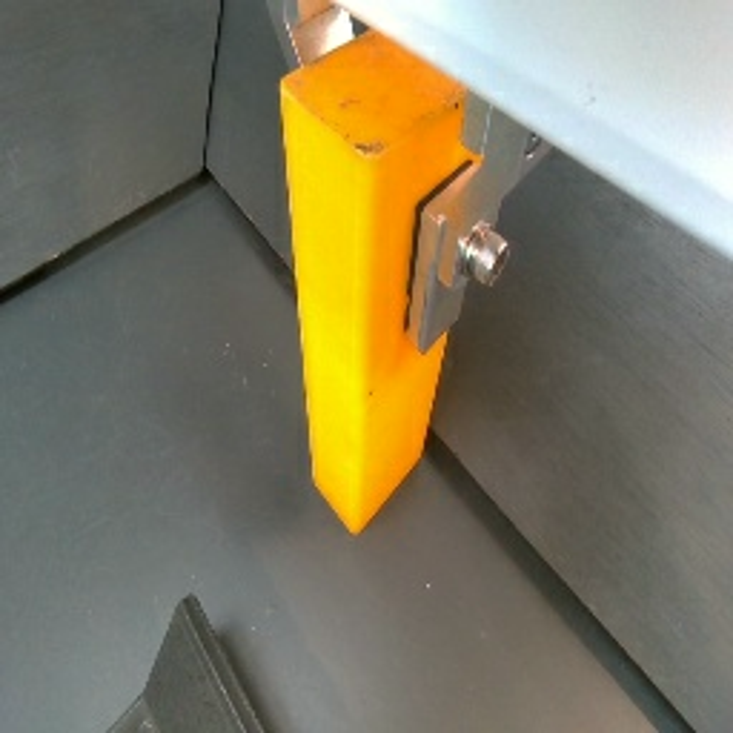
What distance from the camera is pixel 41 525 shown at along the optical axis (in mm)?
207

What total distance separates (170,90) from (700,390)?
1.074 feet

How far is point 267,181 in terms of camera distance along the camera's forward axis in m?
0.287

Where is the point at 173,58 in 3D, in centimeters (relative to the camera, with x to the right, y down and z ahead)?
(-12.6, -15.9, 30.3)

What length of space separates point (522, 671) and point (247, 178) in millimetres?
261

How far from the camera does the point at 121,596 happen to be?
0.193 meters

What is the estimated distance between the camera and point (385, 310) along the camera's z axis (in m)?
0.135

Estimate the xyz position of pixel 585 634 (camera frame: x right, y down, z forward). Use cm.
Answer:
(9.8, 8.6, 19.2)

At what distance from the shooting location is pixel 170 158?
1.006ft

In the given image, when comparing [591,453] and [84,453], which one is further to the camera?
[84,453]

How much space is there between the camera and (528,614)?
0.639 ft

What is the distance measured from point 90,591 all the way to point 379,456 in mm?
134

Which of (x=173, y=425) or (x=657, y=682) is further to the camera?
(x=173, y=425)

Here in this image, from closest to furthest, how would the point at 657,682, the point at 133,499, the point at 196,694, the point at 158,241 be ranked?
the point at 196,694 < the point at 657,682 < the point at 133,499 < the point at 158,241

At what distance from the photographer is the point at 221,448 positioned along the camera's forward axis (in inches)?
8.99

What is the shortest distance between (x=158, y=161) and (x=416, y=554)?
254mm

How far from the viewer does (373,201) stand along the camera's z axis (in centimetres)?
10.8

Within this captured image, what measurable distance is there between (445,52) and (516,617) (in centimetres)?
17.8

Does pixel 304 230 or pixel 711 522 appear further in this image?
pixel 711 522

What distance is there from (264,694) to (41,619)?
9.9cm

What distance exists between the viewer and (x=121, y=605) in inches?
7.55

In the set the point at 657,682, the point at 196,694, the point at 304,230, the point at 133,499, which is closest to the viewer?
the point at 304,230

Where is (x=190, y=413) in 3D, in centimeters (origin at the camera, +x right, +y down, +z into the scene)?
(-8.9, 1.7, 23.7)
